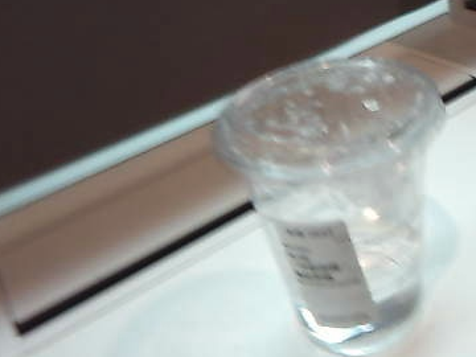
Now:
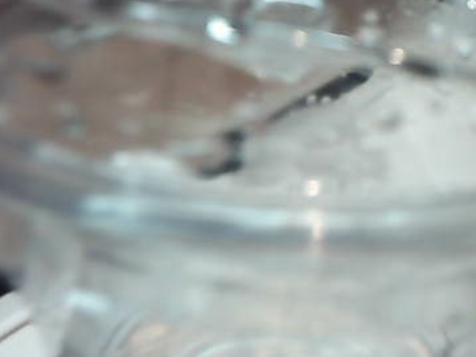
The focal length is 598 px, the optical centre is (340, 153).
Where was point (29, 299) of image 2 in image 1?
[261, 215]
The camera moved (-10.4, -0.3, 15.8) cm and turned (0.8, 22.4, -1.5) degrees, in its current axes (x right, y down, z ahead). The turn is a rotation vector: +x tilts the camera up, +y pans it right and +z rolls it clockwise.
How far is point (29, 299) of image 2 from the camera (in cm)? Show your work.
In image 1: (261, 215)
Lens distortion: small
With the camera's turn undone = (261, 215) rotated by (-0.8, -22.4, 1.5) degrees = (-7, 227)
Parallax in y = 227 - 299 = -72 px
Pixels from centre = 227 - 153 = 74 px
Depth = (focal length · move down - pixels from centre · move ahead) / parallax = (598 · (-0.3) - 74 · 15.8) / (-72) = (-179.4 - 1169.2) / (-72) = -1348.6 / (-72) = 18.7 cm
